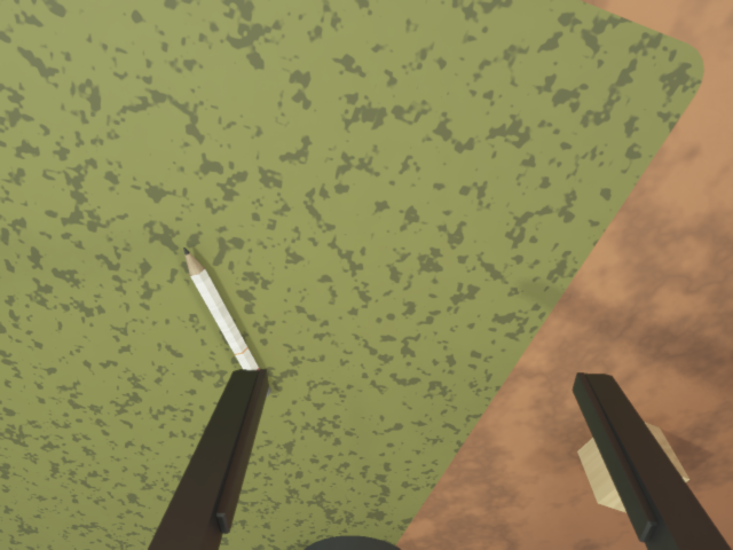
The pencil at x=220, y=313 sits 250 mm from the camera.
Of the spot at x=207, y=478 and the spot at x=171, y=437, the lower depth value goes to the spot at x=207, y=478.
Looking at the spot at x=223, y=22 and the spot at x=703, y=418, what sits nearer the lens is the spot at x=223, y=22.
